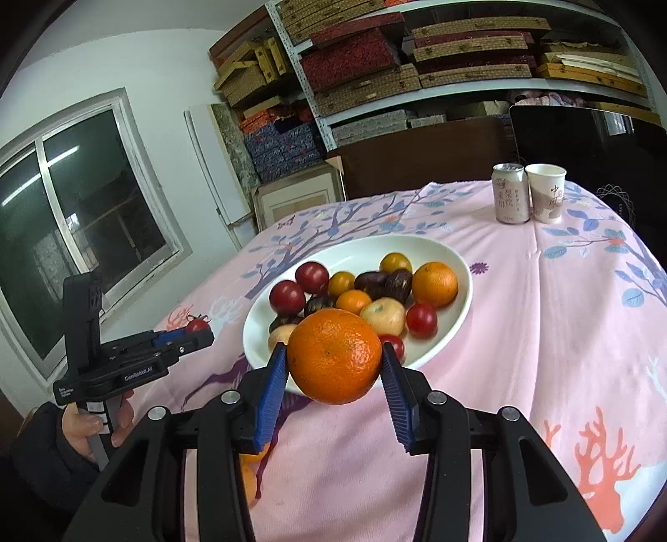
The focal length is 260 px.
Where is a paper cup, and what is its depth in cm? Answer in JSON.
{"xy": [540, 172], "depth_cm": 28.2}
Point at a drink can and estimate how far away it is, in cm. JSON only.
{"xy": [510, 181], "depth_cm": 30.0}
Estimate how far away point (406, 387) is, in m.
0.08
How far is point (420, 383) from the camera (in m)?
0.09
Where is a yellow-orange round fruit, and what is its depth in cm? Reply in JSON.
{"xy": [353, 302], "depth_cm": 25.6}
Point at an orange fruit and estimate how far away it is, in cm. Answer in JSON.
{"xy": [334, 350], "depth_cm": 10.9}
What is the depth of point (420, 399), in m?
0.08
